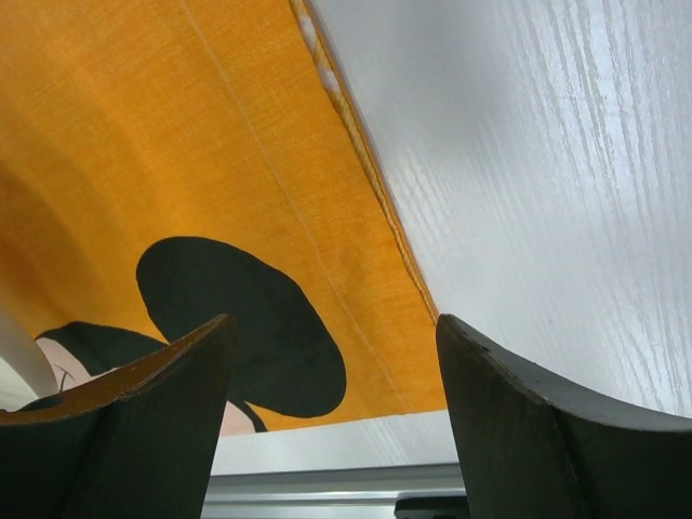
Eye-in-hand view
<question>How far off is the white dinner table at (541, 162) from whoever took this picture? Report lengths in metres. Return JSON.</question>
<answer>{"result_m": 0.187}</answer>
<question>quick q: the surface at (514, 373) farther from cam than the surface at (327, 495)? Return JSON.</question>
<answer>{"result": false}</answer>
<question>What's the depth to the surface at (142, 144)? Report lengths in metres. Return JSON.</question>
<answer>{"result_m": 0.232}</answer>
<question>Estimate the camera's range to the surface at (649, 421). Report lengths in metres. Return JSON.</question>
<answer>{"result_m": 0.062}</answer>
<question>From the camera, how far is the surface at (382, 318)? Report lengths in metres. Return JSON.</question>
<answer>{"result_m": 0.252}</answer>
<question>In three-dimensional space, how far apart are the white dinner table at (541, 162) and the surface at (142, 144)? Report lengths in metres. Return JSON.</question>
<answer>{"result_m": 0.205}</answer>
